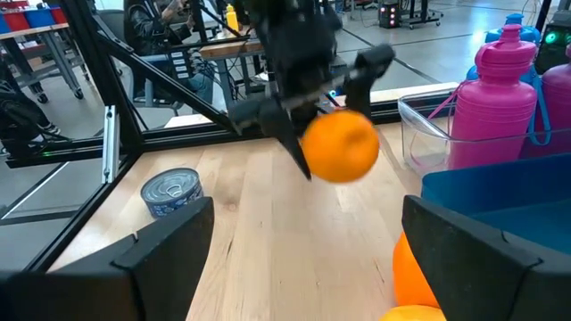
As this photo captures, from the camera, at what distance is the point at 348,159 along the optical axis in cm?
27.7

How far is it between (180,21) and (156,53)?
0.863ft

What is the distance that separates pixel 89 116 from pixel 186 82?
2.087 metres

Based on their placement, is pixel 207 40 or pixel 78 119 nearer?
pixel 207 40

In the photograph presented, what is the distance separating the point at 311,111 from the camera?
318mm

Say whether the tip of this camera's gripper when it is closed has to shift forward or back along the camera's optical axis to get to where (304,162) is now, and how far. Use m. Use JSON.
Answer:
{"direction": "forward", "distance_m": 0.197}

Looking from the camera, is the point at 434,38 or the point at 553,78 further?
the point at 434,38

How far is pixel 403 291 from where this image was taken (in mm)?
237

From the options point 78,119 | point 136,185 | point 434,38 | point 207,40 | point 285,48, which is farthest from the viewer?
point 434,38

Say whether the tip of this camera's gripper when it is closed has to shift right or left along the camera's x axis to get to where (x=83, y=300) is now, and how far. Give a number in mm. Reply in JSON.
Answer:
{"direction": "left", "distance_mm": 43}

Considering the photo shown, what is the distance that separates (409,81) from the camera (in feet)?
10.110

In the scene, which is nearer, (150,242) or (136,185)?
(150,242)

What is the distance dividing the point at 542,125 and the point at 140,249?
17.18 inches

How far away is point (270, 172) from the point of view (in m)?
0.486

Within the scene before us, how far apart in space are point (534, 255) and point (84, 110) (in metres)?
4.250

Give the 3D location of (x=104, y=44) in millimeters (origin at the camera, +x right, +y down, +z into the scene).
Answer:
(-313, -200, 503)

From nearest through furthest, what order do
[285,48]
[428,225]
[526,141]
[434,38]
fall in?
[428,225] < [285,48] < [526,141] < [434,38]

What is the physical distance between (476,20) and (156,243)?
619.4 centimetres

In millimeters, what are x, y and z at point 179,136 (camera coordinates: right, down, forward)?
(-222, -47, 618)

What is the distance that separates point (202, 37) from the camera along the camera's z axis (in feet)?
5.980

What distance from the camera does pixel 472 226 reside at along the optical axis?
78 mm

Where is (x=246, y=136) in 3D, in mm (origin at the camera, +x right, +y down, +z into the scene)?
(-77, -45, 599)

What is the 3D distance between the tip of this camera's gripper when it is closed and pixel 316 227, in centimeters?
26.6

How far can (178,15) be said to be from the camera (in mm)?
1818

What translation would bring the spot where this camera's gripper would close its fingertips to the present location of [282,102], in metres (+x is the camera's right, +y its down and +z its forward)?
(-0.012, -0.075, 0.182)

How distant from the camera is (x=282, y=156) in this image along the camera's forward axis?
0.528 metres

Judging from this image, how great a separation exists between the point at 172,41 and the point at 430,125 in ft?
6.073
